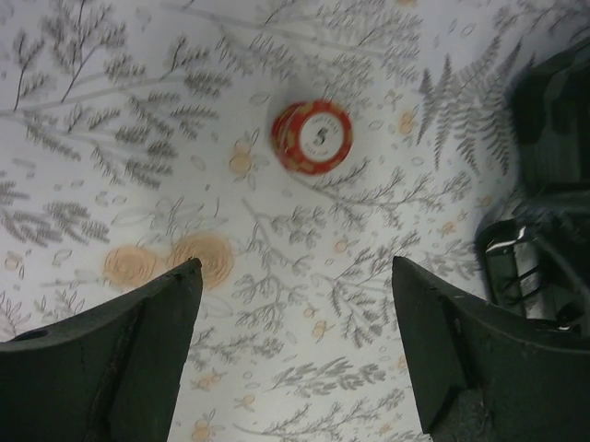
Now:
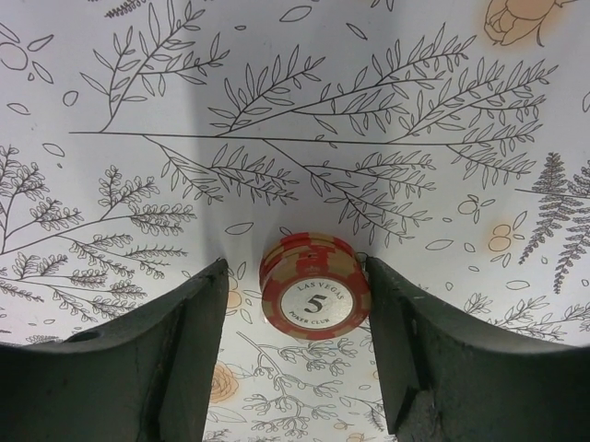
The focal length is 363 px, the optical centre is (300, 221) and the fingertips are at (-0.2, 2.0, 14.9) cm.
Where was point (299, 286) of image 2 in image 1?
[312, 119]
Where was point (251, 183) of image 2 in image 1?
[272, 64]
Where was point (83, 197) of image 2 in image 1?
[152, 58]
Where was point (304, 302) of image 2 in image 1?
[312, 136]
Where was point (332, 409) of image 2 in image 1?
[304, 290]
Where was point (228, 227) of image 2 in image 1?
[252, 97]
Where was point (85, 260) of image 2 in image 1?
[135, 117]
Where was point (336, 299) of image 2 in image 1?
[333, 133]
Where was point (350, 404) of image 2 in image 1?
[318, 283]
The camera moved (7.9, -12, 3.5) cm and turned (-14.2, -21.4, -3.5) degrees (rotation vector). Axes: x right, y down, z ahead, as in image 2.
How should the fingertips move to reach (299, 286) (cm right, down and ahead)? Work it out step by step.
Same point in image 1: (312, 119)
Lens distortion: small
With the camera's turn undone = (312, 119) rotated by (14.2, 21.4, 3.5) degrees = (479, 1)
Shift in y = 1 − 286 = -285 px
Pixels from centre = 1 − 221 = -220 px
Depth = (focal length × move down − pixels from centre × move ahead) / shift = (363 × (-12) − (-220) × 3.5) / (-285) = (-4356 − (-770)) / (-285) = -3586 / (-285) = 12.6 cm
Right of the camera = (x − centre x) × depth / focal length = (299 − 300) × 12.6 / 363 = 0.0 cm
Down from the camera = (y − centre y) × depth / focal length = (286 − 221) × 12.6 / 363 = 2.3 cm
From the fingertips = (right, down, depth) − fingertips = (0.0, 2.3, 12.6) − (-0.2, 2.0, 14.9) = (0.2, 0.3, -2.3) cm
Between the fingers? maybe
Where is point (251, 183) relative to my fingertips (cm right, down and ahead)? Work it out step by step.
Same point in image 1: (272, 64)
Lens distortion: small
With the camera's turn undone = (272, 64) rotated by (14.2, 21.4, 3.5) degrees = (434, -69)
Shift in y = -69 − 183 = -252 px
Pixels from centre = -69 − 221 = -290 px
Depth = (focal length × move down − pixels from centre × move ahead) / shift = (363 × (-12) − (-290) × 3.5) / (-252) = (-4356 − (-1015)) / (-252) = -3341 / (-252) = 13.3 cm
Right of the camera = (x − centre x) × depth / focal length = (251 − 300) × 13.3 / 363 = -1.8 cm
Down from the camera = (y − centre y) × depth / focal length = (183 − 221) × 13.3 / 363 = -1.4 cm
From the fingertips = (right, down, depth) − fingertips = (-1.8, -1.4, 13.3) − (-0.2, 2.0, 14.9) = (-1.6, -3.4, -1.6) cm
Between the fingers? no
